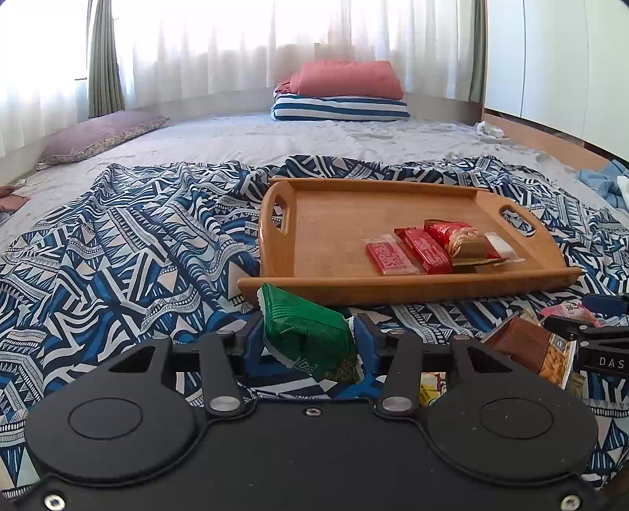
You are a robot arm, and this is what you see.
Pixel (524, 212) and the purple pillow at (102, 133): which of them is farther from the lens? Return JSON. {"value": "purple pillow at (102, 133)"}
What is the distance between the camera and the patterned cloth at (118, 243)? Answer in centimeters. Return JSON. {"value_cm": 31.2}
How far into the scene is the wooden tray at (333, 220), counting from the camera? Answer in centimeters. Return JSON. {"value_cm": 35.5}
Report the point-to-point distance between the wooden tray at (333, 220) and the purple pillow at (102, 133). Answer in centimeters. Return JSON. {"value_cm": 124.9}
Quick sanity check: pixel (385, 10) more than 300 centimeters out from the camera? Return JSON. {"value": false}
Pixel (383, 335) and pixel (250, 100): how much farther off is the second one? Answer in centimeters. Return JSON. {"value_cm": 135.9}
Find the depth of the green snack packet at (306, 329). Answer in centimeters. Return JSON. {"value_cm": 12.9}
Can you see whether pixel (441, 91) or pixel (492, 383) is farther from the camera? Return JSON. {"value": "pixel (441, 91)"}
